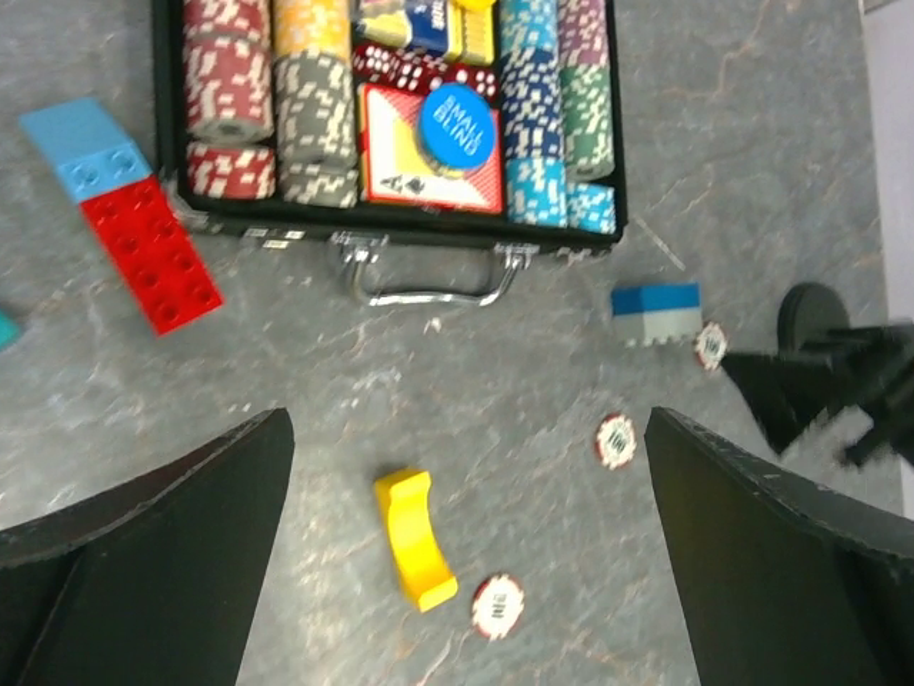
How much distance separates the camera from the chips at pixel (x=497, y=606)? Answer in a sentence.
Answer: From the lens, the chips at pixel (x=497, y=606) is about 0.407 m away.
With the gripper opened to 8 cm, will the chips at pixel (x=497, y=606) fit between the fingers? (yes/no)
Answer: Yes.
